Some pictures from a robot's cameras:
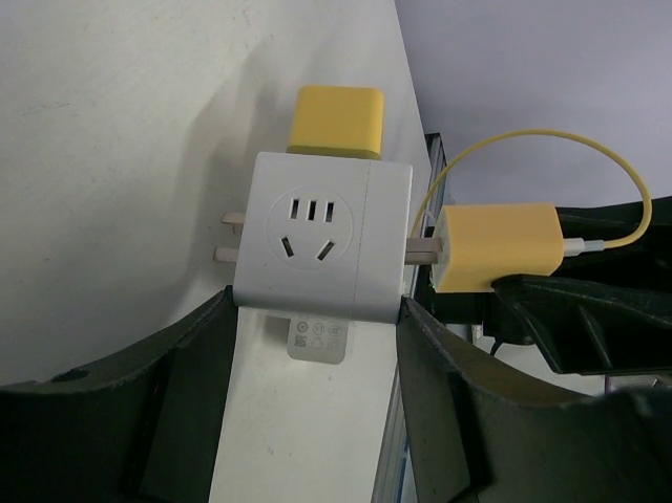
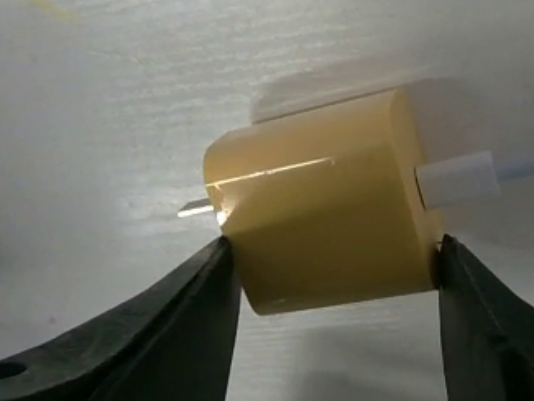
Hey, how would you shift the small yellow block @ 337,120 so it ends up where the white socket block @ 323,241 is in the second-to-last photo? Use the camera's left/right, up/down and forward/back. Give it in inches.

Left 0.2 in, down 2.2 in and back 1.6 in.

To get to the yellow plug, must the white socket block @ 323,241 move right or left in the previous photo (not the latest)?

Right.

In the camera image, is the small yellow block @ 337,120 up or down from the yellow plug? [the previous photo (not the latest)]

Up.

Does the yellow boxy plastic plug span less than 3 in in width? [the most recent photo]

Yes.

